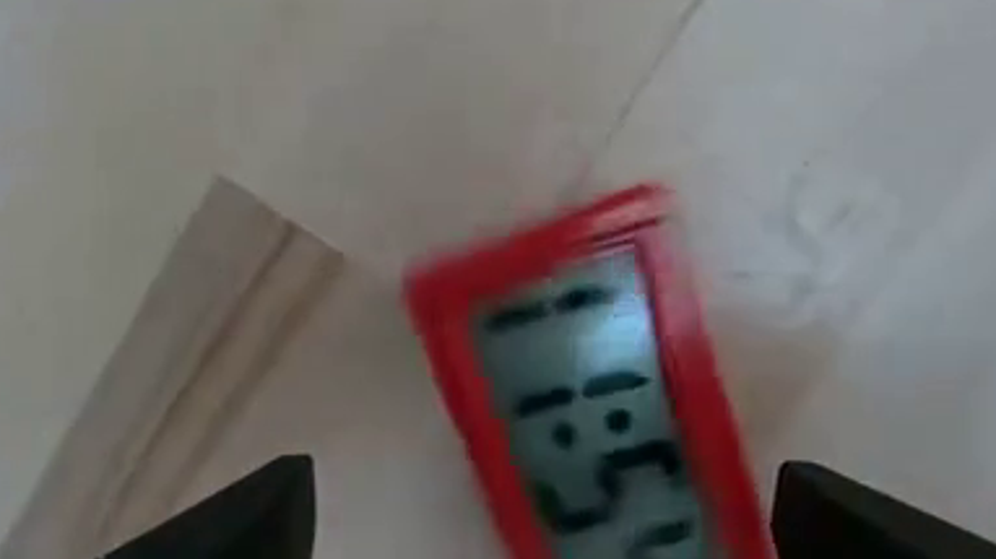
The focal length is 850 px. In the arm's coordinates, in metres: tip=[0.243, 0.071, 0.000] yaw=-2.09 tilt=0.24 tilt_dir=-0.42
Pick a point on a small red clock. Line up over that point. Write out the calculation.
Small red clock: at (604, 440)
Going straight down, the gripper lands at: (549, 493)
Error right in the image: about 0.008 m
Error up in the image: about 0.007 m
Image right, in the arm's axes = (cos(yaw), sin(yaw)) = (cos(-2.09), sin(-2.09)) = (-0.496, -0.868)
Image up, in the arm's axes = (-sin(yaw), cos(yaw)) = (0.868, -0.496)
Move = error right * image right + error up * image up = 0.008 * (-0.496, -0.868) + 0.007 * (0.868, -0.496) = (0.002, -0.010) m
Target = tip + move = (0.243, 0.071) + (0.002, -0.010) = (0.245, 0.061) m
Distance to move = sqrt(0.002^2 + (-0.010)^2) = 0.010 m
Lined up already (within 0.02 m)? 0.010 < 0.02, so yes
